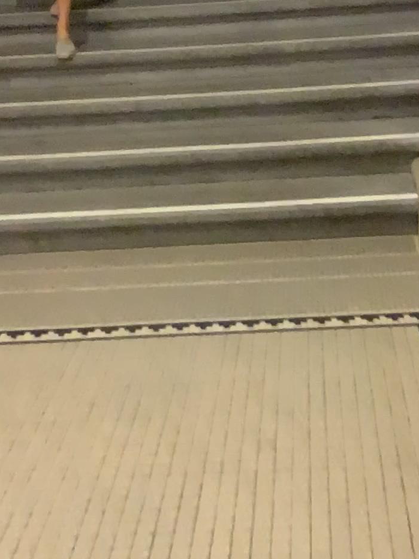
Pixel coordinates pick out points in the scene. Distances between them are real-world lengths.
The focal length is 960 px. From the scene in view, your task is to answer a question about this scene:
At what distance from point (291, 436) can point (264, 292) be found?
90cm

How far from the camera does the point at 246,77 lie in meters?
4.45

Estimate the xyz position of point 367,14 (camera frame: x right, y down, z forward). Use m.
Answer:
(0.77, -1.30, 4.61)

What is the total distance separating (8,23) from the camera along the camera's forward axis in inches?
191

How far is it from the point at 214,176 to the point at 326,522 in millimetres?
2030

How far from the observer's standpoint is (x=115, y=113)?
4.32 metres

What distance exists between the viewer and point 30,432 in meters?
2.70

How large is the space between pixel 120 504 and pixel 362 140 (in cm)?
217

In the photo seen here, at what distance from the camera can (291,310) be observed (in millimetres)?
3235

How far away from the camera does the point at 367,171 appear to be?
390 centimetres

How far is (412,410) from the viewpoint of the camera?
2.61 metres

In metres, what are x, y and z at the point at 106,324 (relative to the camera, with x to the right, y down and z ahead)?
(-0.34, 0.15, 3.28)

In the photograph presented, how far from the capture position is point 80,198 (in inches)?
159

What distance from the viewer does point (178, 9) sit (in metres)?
4.85

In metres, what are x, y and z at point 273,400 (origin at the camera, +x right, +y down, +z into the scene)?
(0.18, 0.34, 2.73)
